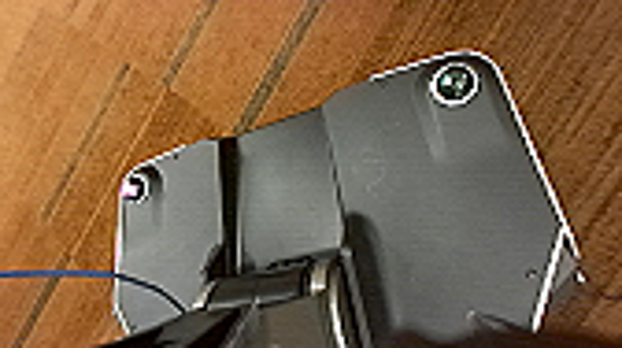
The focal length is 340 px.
Tell me how far into the scene the surface at 153,16 sits, measured from the camera.
A) 1020 millimeters
B) 2062 millimeters
C) 718 millimeters
D) 1451 millimeters

A

Which one's nearer, the surface at 223,27 or the surface at 286,153?
A) the surface at 223,27
B) the surface at 286,153

B

The surface at 223,27 and the surface at 153,16: distance?
A) 283 millimeters
B) 550 millimeters
C) 146 millimeters
D) 1066 millimeters

A

Camera distance of the surface at 275,146?
A) 839 millimeters
B) 355 millimeters
C) 1289 millimeters
D) 546 millimeters

D

How much extra depth does the surface at 20,246 have over the surface at 446,223?
A) 263 millimeters
B) 431 millimeters
C) 708 millimeters
D) 160 millimeters

C

Could you check if the surface at 364,294 is closer to the camera than 600 millimeters?
A) No
B) Yes

B

What distance separates the surface at 364,294 from the surface at 286,153?
A) 247 millimeters
B) 120 millimeters
C) 507 millimeters

A

